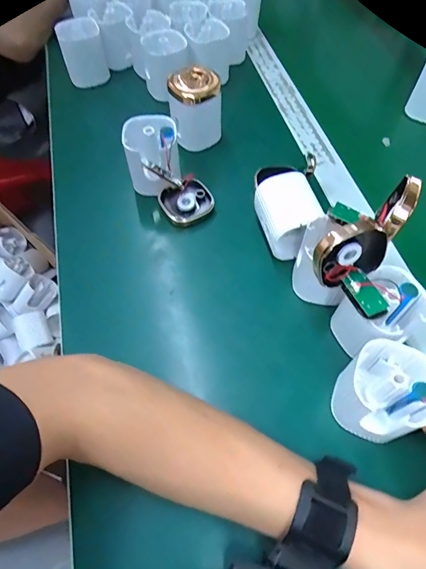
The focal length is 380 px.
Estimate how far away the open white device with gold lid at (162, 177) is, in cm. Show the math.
Edges: (133, 116), (190, 224)
True size ~ 13.0 cm
Apparent size = sqrt((190 - 133)**2 + (224 - 116)**2) = 122 px
Depth = focal length * true size / apparent size = 380 * 13.0 / 122 = 40.5 cm
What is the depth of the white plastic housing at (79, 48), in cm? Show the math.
Edges: (73, 17), (94, 87)
True size ~ 10.1 cm
Apparent size = sqrt((94 - 73)**2 + (87 - 17)**2) = 73 px
Depth = focal length * true size / apparent size = 380 * 10.1 / 73 = 52.6 cm
